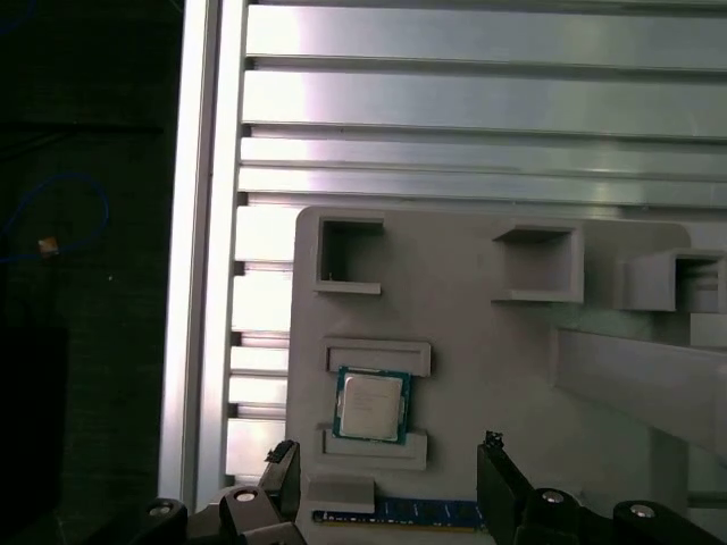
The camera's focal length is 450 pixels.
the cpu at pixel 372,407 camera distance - 23 centimeters.
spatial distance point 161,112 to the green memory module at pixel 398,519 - 119 centimeters.
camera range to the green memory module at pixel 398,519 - 22 centimeters.
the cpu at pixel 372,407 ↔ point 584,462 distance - 12 centimeters.
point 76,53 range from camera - 116 centimeters.
